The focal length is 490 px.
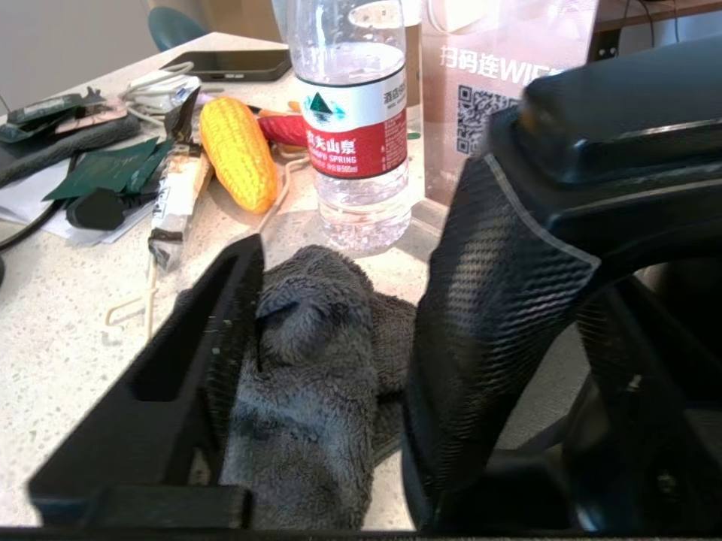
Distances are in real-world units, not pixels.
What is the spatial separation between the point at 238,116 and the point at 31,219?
18.9 centimetres

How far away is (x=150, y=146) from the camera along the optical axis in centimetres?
42.7

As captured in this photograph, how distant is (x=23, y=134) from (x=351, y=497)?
1.636 ft

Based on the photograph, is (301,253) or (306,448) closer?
(306,448)

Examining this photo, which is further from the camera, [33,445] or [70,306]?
[70,306]

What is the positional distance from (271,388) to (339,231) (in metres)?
0.15

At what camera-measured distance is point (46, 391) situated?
272 mm

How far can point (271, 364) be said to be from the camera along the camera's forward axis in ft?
0.70

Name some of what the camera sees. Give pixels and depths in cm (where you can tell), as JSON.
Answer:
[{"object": "pinkish sign", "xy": [492, 68], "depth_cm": 26.6}, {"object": "clear water bottle", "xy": [356, 128]}]

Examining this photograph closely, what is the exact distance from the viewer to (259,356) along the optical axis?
0.705 ft

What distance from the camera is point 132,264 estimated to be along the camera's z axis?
348 mm

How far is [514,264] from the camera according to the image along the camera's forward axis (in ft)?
0.27

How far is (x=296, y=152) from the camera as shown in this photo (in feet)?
1.43

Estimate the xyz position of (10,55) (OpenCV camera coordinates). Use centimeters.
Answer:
(-100.1, -61.5, 140.5)

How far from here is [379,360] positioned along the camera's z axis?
0.23 m

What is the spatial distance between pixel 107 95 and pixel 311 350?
1.756 feet

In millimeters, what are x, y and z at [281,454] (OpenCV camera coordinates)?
(-34, 80, 210)

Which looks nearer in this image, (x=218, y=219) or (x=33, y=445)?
(x=33, y=445)
